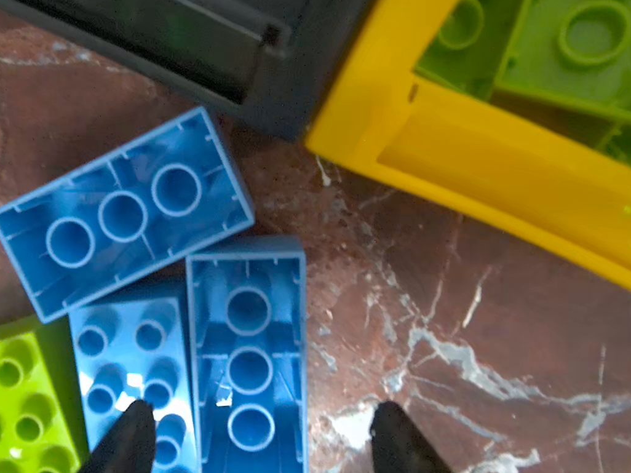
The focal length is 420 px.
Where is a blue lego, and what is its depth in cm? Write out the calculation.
Pixel: (152, 201)
Edge pixels: (16, 271), (232, 162)
Size in pixels = √((232 − 16)² + (271 − 162)²) = 242 px
Actual size ≈ 6.5 cm
Distance = focal length × actual size / size in pixels = 420 × 6.5 / 242 = 11.3 cm
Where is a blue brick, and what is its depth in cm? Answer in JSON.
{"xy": [131, 329], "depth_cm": 11.8}
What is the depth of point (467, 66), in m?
0.111
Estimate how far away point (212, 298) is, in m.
0.116
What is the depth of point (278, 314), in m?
0.117
